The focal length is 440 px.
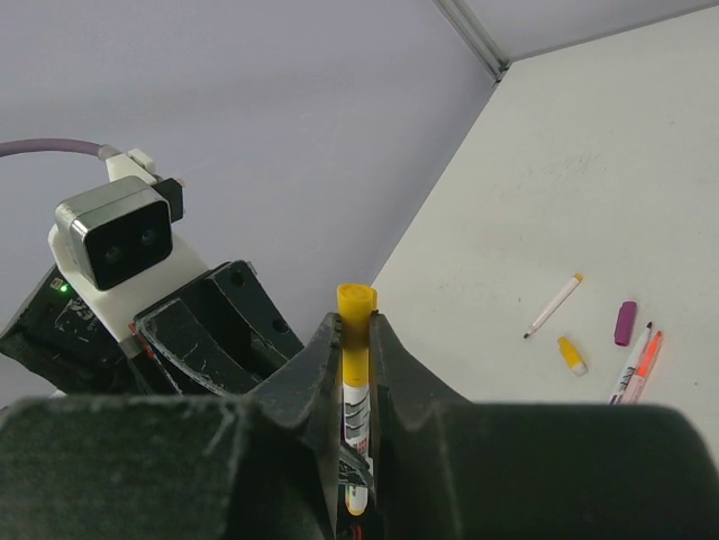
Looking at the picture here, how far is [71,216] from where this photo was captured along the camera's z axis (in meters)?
0.183

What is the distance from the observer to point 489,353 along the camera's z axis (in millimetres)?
499

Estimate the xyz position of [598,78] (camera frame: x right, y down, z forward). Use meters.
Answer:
(0.332, -0.273, 0.607)

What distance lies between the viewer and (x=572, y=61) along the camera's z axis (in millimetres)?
670

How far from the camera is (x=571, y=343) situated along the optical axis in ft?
1.415

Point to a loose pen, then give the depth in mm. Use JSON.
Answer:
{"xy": [553, 305], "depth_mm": 463}

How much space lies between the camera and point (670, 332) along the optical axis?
37.2 cm

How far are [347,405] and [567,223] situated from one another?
1.438ft

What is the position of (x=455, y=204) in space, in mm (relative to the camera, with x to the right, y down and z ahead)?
(150, -110, 696)

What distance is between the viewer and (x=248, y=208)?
0.706 metres

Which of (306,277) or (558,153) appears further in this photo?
(306,277)

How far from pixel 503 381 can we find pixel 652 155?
0.297 meters

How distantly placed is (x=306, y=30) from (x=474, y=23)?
1.064 feet

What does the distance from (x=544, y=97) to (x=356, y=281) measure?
43.9 cm

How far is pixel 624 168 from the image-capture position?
0.495m

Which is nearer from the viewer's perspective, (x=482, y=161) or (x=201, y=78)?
(x=201, y=78)

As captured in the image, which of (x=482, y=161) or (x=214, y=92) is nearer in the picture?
(x=214, y=92)

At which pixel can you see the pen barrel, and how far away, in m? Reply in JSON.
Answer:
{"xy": [354, 422], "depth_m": 0.174}

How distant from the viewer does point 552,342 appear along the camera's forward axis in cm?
44.8

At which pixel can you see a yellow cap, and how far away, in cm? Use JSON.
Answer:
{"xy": [572, 356], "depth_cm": 41.4}

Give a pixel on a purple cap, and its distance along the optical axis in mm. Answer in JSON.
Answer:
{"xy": [625, 323], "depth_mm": 394}
